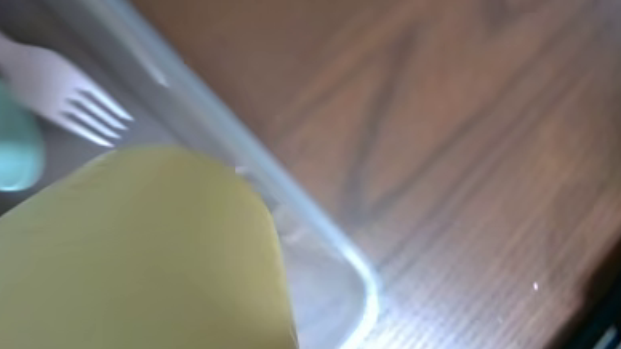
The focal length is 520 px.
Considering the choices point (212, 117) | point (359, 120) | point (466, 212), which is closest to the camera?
point (212, 117)

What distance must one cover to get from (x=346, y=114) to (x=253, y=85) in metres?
0.051

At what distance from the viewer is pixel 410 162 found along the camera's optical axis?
0.287 metres

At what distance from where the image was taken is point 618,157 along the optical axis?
12.90 inches

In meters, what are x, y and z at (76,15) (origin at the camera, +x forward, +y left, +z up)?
(0.236, 0.107, 0.072)

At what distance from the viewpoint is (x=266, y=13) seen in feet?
0.857

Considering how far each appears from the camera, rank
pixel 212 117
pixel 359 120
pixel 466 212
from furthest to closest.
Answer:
pixel 466 212 → pixel 359 120 → pixel 212 117

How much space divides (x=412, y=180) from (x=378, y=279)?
0.188 ft

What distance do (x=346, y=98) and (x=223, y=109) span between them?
6.5 centimetres

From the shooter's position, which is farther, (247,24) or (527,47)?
(527,47)

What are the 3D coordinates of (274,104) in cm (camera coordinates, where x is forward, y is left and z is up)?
(26.4, 1.8, 3.5)

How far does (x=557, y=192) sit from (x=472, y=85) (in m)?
0.086

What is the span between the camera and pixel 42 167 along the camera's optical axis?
23.4cm

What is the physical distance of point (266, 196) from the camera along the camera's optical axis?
0.870 ft

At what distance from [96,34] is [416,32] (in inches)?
6.40

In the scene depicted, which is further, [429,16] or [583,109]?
[583,109]

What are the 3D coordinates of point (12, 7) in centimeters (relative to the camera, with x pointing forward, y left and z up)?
(22.8, 13.2, 7.4)

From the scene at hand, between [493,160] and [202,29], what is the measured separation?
17.6 cm

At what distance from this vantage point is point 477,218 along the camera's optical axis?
0.301 metres

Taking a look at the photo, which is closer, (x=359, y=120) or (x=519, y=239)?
(x=359, y=120)

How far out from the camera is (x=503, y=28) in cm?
30.0

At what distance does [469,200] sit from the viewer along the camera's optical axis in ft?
0.980

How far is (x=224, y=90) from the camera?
257mm
